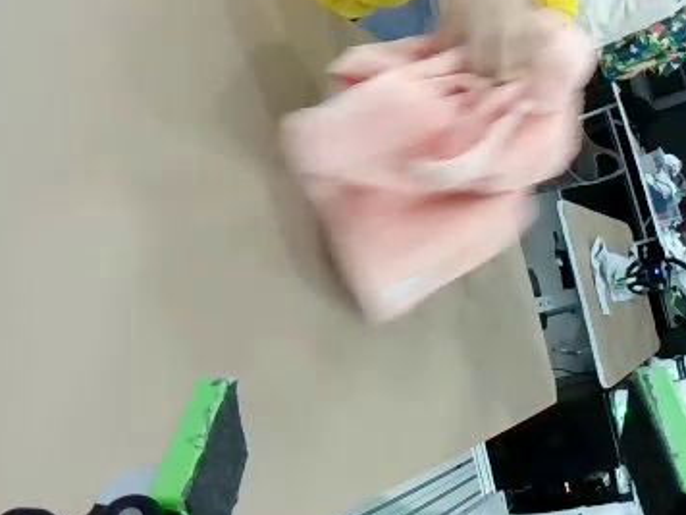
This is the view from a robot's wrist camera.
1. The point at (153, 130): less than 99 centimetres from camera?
Yes
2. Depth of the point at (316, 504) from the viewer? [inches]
24.0 inches
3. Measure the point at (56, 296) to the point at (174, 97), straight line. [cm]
22.2 centimetres
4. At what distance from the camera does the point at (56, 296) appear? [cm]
44.6 centimetres
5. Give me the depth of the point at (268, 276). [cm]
64.0 centimetres
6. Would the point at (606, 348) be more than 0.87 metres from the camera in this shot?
Yes
